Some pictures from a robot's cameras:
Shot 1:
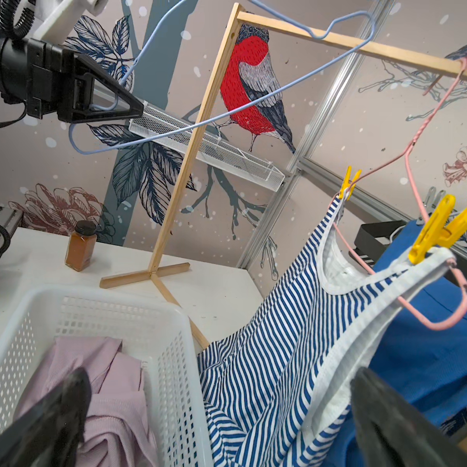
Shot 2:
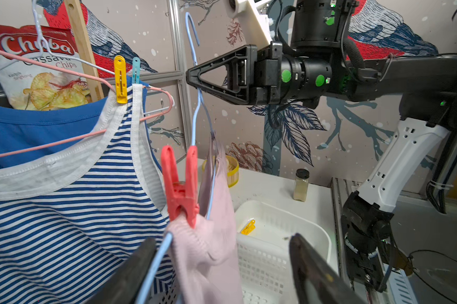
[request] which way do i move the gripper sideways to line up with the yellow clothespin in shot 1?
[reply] Right.
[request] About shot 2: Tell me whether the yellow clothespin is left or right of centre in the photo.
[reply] Left.
